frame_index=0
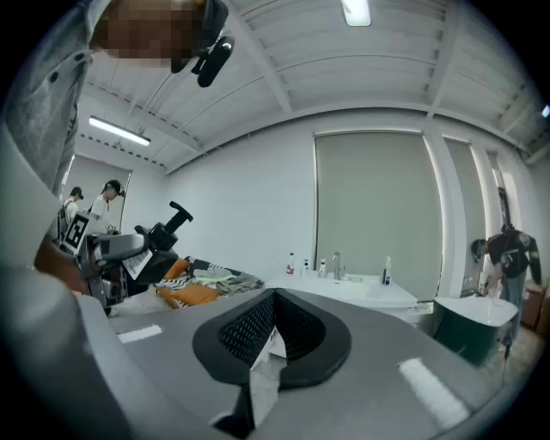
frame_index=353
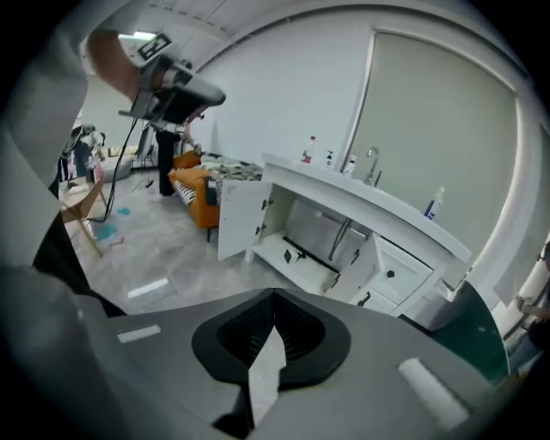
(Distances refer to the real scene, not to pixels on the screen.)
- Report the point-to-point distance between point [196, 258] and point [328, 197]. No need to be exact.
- Around 1.0 m.
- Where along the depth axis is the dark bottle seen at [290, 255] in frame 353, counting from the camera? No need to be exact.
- I'd say 0.8 m.
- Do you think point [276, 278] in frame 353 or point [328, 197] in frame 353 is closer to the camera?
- Point [328, 197] in frame 353, it seems.
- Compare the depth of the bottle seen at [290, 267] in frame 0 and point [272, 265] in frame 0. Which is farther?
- Looks like point [272, 265] in frame 0.
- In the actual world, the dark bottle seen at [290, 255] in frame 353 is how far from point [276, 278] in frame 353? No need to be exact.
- Approximately 0.2 m.
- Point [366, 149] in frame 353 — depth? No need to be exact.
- It's about 0.8 m away.
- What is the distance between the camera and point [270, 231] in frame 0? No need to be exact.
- Approximately 1.5 m.
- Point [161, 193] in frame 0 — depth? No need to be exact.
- That's 3.0 m.
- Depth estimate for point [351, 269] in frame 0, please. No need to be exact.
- That's 1.2 m.
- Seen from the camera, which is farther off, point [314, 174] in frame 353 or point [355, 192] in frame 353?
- The more distant is point [314, 174] in frame 353.
